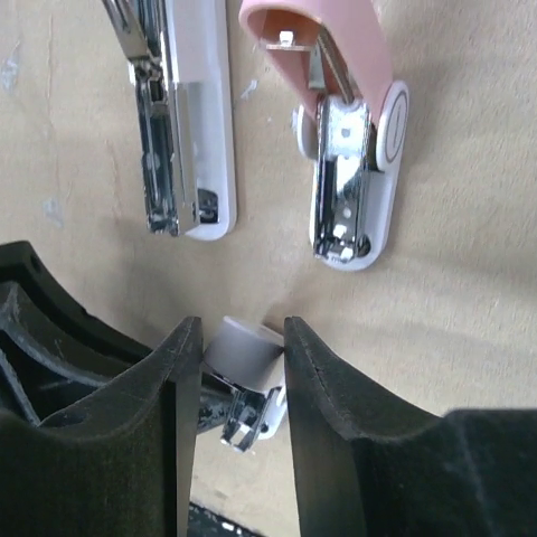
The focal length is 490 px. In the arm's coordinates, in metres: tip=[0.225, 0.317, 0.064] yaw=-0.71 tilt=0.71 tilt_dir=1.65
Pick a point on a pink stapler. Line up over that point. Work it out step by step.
Pink stapler: at (320, 36)
Where the gripper would land: (316, 267)
Error right in the picture ≈ 0.025 m
Error up in the picture ≈ 0.080 m
Picture right, in the arm's axes = (cos(yaw), sin(yaw)) = (cos(-0.71), sin(-0.71)) = (0.758, -0.652)
Picture up, in the arm's axes = (-sin(yaw), cos(yaw)) = (0.652, 0.758)
Move = error right · picture right + error up · picture up = 0.025 · (0.758, -0.652) + 0.080 · (0.652, 0.758) = (0.071, 0.044) m
New position = tip + move = (0.225, 0.317) + (0.071, 0.044) = (0.296, 0.361) m
Distance to move = √(0.071² + 0.044²) = 0.084 m
Lined up to begin with (within 0.02 m)? 0.084 ≥ 0.02, so no
